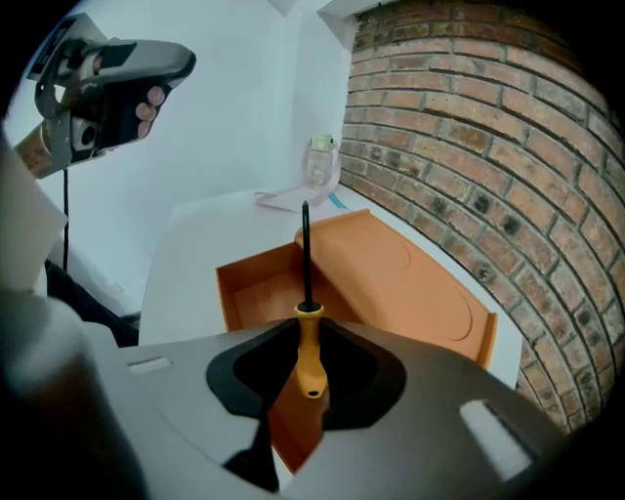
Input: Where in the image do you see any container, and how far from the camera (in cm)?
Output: (400,269), 15.3 cm
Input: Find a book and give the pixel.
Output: Book not found
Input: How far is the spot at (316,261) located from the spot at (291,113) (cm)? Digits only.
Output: 50.8
